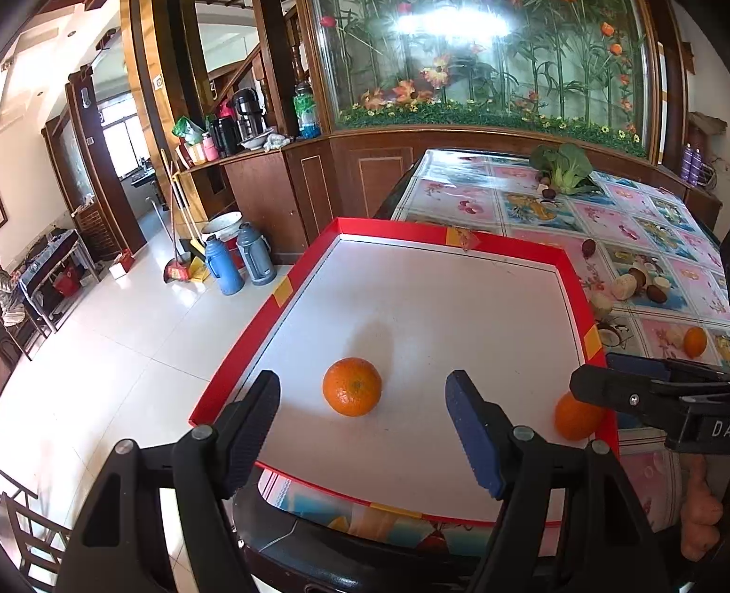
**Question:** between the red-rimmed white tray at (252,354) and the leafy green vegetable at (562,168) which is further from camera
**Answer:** The leafy green vegetable

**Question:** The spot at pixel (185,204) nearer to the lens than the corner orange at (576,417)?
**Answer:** No

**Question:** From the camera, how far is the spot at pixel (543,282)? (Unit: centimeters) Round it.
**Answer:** 25 cm

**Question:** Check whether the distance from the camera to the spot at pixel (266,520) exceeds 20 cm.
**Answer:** No

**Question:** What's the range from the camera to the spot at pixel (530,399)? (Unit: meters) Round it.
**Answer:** 0.16 m

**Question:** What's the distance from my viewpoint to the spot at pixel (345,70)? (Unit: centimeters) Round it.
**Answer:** 111 cm

